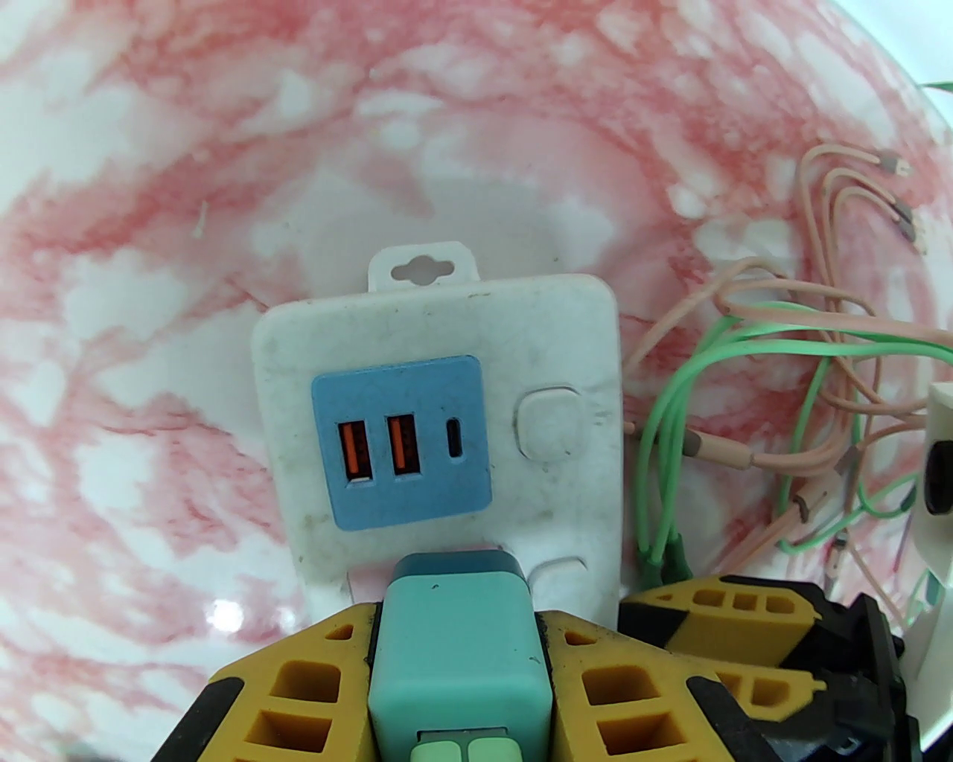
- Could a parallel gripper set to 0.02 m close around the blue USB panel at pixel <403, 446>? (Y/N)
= N
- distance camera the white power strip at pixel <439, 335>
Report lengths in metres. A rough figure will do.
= 0.10
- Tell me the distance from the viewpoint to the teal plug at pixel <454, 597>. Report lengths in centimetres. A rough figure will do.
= 8
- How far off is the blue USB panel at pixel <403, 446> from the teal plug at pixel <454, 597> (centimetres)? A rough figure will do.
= 3
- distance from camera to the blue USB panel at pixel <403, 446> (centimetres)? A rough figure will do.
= 10
